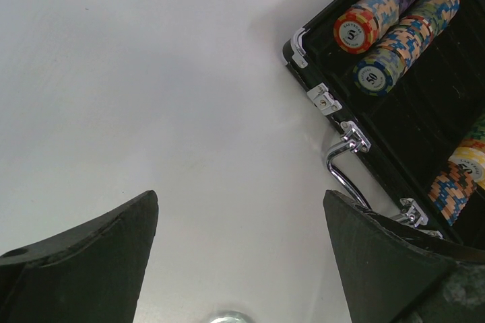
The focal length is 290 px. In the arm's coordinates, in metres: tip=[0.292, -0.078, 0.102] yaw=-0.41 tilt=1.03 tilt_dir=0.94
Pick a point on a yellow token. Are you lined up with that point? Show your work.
Yellow token: pixel (467, 157)
Spot straight below the gripper: (201, 196)
Offset right in the picture ≈ 0.266 m
Offset up in the picture ≈ 0.038 m
Picture right, in the arm's axes = (cos(yaw), sin(yaw)) = (cos(-0.41), sin(-0.41)) = (0.917, -0.399)
Picture up, in the arm's axes = (-sin(yaw), cos(yaw)) = (0.399, 0.917)
Move = offset right × picture right + offset up × picture up = 0.266 × (0.917, -0.399) + 0.038 × (0.399, 0.917) = (0.259, -0.071) m
Target = tip + move = (0.292, -0.078) + (0.259, -0.071) = (0.551, -0.149) m
Distance to move = √(0.259² + (-0.071)²) = 0.269 m
Lined up (within 0.02 m)? 0.269 ≥ 0.02, so no
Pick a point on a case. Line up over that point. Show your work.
Case: pixel (413, 122)
Spot straight below the gripper: (201, 196)
Offset right in the picture ≈ 0.225 m
Offset up in the picture ≈ 0.077 m
Picture right, in the arm's axes = (cos(yaw), sin(yaw)) = (cos(-0.41), sin(-0.41)) = (0.917, -0.399)
Picture up, in the arm's axes = (-sin(yaw), cos(yaw)) = (0.399, 0.917)
Move = offset right × picture right + offset up × picture up = 0.225 × (0.917, -0.399) + 0.077 × (0.399, 0.917) = (0.237, -0.019) m
Target = tip + move = (0.292, -0.078) + (0.237, -0.019) = (0.529, -0.097) m
Distance to move = √(0.237² + (-0.019)²) = 0.238 m
Lined up before the move (within 0.02 m)? 0.238 ≥ 0.02, so no
